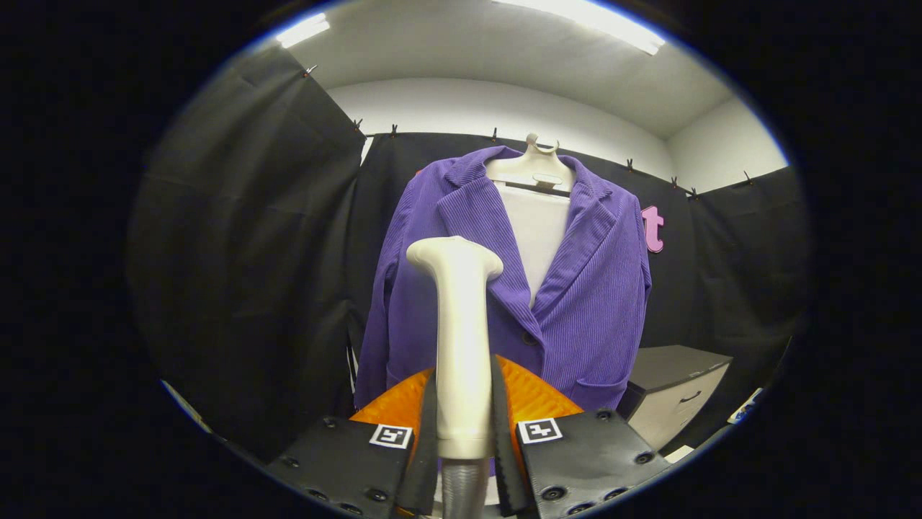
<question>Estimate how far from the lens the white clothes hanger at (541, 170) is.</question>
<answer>Approx. 0.372 metres.</answer>
